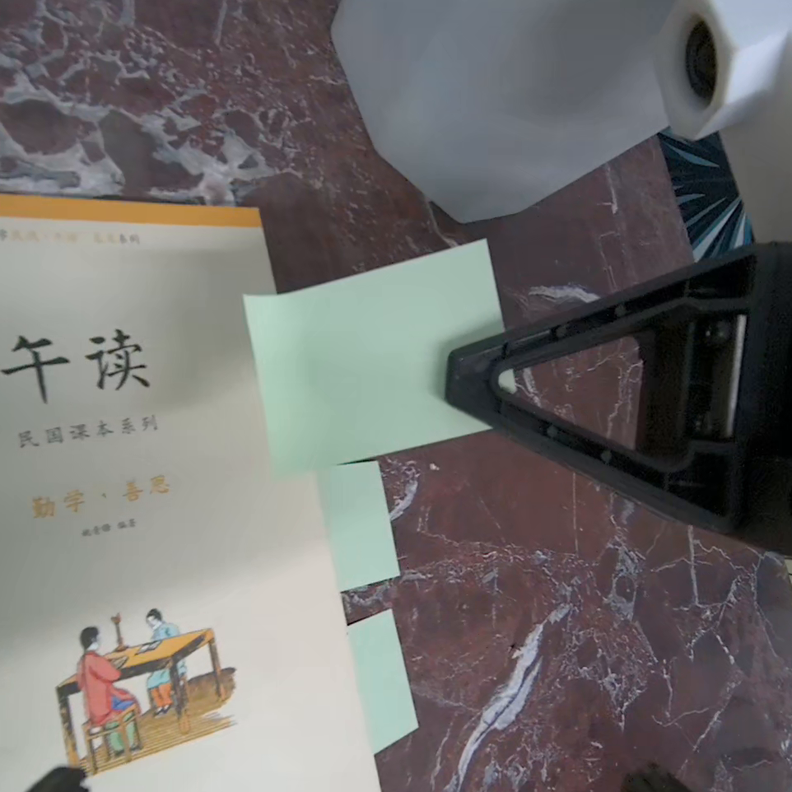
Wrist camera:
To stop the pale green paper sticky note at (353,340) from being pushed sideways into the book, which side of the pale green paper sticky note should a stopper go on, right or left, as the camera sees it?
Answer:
Left
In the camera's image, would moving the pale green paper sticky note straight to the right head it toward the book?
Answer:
No
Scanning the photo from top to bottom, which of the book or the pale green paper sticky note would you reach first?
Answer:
The pale green paper sticky note
